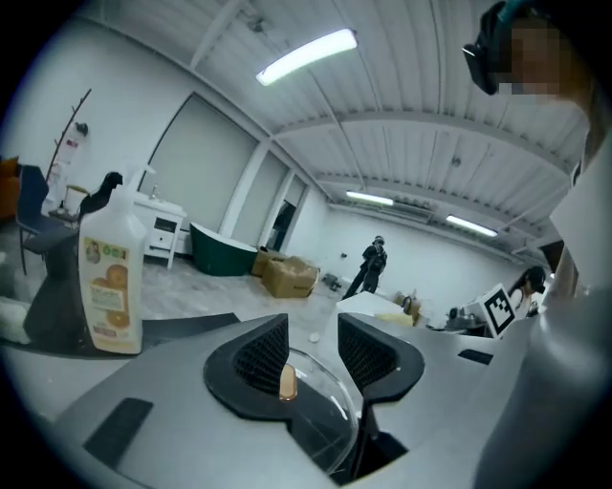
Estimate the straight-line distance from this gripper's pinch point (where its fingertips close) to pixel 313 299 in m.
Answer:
2.860

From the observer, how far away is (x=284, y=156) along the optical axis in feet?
10.005

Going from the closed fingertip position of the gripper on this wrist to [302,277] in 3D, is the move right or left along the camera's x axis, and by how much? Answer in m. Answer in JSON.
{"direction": "left", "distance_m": 0.144}

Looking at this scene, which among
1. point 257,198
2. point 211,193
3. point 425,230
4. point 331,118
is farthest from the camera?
point 425,230

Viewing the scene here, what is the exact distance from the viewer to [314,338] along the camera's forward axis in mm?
1452

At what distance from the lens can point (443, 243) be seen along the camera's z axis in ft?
10.354

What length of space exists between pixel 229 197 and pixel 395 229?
4.287m

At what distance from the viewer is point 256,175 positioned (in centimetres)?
281.0

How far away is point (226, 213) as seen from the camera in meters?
2.549

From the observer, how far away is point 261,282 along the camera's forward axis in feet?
8.398

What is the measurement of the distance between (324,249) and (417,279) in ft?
9.673

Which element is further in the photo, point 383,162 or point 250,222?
point 250,222

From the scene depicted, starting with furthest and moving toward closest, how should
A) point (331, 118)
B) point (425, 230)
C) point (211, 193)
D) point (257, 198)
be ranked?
point (425, 230) → point (257, 198) → point (211, 193) → point (331, 118)

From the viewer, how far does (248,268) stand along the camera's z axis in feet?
8.229

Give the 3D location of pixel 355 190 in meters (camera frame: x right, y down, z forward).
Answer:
(1.165, -1.386, 3.598)

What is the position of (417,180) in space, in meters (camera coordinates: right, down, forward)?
(2.074, -1.236, 2.330)

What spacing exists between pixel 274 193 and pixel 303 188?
1063 mm

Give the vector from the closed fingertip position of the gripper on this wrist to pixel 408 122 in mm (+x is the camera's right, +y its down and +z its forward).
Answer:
(1110, -1434, 1072)

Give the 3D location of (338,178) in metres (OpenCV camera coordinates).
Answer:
(0.704, -1.685, 3.530)

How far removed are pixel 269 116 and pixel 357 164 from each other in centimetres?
190.6

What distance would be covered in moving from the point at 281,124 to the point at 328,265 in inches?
158.31

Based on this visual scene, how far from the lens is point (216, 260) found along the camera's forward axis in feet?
6.400

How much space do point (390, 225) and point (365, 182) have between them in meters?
1.663

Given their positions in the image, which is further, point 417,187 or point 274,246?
point 274,246

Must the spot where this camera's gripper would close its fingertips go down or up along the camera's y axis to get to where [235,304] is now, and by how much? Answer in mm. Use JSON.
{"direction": "down", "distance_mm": 689}

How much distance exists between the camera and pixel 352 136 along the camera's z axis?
2.030 m

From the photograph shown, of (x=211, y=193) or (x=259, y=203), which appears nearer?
(x=211, y=193)
